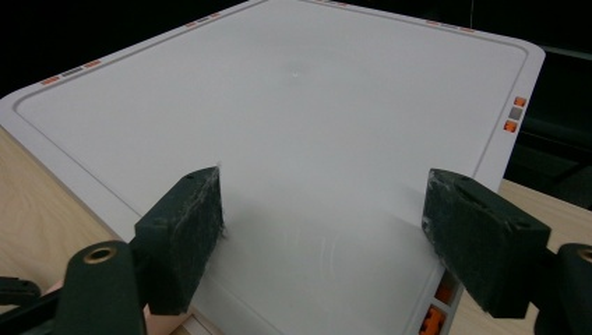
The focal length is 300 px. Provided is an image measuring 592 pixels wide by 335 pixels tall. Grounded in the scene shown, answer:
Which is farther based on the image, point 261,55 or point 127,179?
point 261,55

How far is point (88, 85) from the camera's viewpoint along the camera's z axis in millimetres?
185

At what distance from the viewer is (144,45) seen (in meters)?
0.23

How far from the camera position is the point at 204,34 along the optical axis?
241 mm

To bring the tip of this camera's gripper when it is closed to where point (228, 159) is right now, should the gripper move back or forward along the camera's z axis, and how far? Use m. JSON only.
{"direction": "forward", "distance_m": 0.025}

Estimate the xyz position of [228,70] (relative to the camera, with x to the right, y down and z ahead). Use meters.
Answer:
(-0.045, -0.065, 0.203)

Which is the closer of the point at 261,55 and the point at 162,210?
the point at 162,210

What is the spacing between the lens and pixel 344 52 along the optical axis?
0.22 metres

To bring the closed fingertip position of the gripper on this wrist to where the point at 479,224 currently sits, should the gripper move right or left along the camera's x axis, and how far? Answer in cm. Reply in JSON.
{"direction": "right", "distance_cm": 3.5}

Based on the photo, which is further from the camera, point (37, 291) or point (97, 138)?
point (37, 291)

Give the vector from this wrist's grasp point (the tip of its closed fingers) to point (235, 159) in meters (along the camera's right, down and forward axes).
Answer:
(-0.036, -0.010, 0.025)

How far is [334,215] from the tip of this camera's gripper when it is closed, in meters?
0.01

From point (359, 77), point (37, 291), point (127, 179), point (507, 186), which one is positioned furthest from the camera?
point (507, 186)

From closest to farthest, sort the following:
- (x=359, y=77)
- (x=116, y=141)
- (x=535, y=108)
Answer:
(x=116, y=141), (x=359, y=77), (x=535, y=108)

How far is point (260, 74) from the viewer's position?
0.657 feet

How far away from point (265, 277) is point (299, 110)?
10.7 centimetres

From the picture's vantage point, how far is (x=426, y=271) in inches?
3.51

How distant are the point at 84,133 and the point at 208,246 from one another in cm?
11.4

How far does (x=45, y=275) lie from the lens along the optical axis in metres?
0.28

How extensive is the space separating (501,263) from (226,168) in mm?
102

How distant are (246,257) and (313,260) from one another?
0.067ft

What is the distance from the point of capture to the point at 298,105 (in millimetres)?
177

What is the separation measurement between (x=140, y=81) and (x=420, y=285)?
190 mm

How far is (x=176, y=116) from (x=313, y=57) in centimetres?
10.6

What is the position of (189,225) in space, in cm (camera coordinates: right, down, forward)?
(-2.5, 1.4, 7.2)

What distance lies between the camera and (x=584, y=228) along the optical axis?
0.30m

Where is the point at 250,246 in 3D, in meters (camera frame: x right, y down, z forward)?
(-0.014, 0.025, 0.095)
